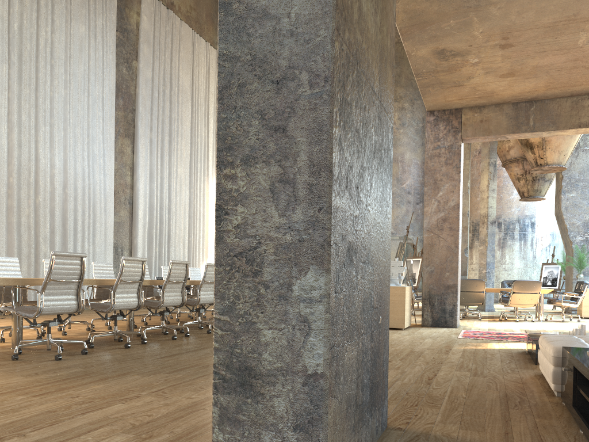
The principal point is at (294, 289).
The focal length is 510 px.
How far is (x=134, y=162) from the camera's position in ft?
45.1

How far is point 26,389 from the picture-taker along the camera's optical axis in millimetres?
3481

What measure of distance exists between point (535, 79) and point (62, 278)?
7.09 m

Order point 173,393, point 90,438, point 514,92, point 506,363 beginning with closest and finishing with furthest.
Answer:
point 90,438
point 173,393
point 506,363
point 514,92

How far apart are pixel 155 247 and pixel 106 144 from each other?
3.15m

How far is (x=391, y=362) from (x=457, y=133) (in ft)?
18.1

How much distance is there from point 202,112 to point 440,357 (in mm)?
13843

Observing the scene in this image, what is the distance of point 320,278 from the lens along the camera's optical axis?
5.60 ft

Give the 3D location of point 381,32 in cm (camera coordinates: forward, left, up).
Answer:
(238, -41, 121)

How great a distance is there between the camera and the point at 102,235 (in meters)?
12.5

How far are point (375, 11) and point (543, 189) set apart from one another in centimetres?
1649

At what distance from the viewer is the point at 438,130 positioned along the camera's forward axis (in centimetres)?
897

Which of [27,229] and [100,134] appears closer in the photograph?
[27,229]

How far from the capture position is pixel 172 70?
15.0 metres

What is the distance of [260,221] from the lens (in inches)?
70.2

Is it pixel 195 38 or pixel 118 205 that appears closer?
pixel 118 205

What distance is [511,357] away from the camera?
5.46 m

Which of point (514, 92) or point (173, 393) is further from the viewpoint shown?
point (514, 92)

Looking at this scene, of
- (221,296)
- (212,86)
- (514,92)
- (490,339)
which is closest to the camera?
(221,296)

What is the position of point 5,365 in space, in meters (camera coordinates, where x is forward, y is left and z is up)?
(4.40, 2.52, -0.66)

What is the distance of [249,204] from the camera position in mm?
1798

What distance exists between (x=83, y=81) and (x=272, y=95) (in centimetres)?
1189

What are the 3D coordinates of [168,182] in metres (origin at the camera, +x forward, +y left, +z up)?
(15.02, 3.73, 3.17)
